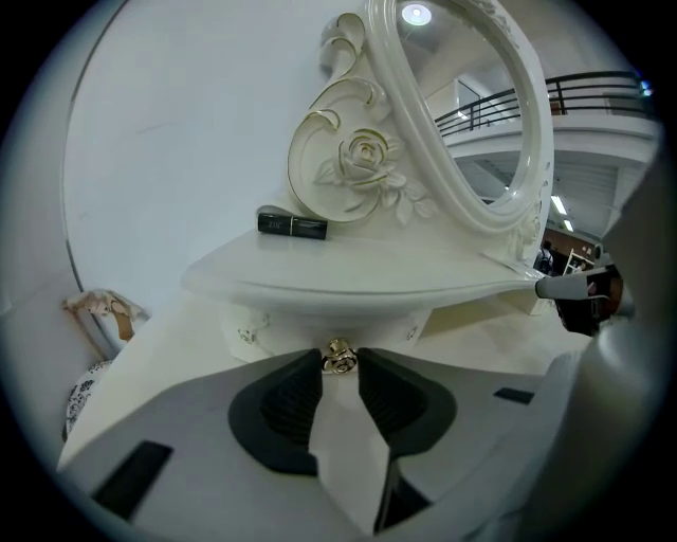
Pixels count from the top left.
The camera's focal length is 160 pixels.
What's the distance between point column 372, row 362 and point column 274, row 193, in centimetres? 18.4cm.
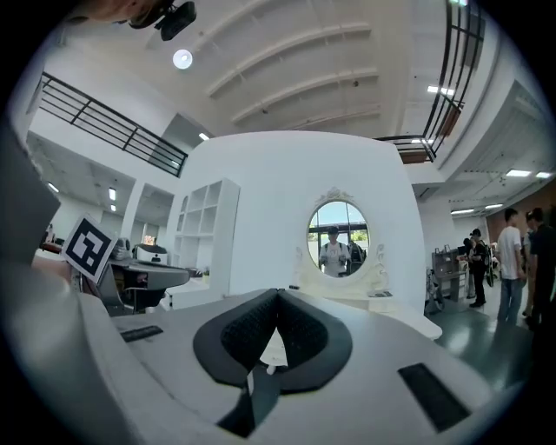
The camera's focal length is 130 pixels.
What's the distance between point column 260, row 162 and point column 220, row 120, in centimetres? 466.4cm.
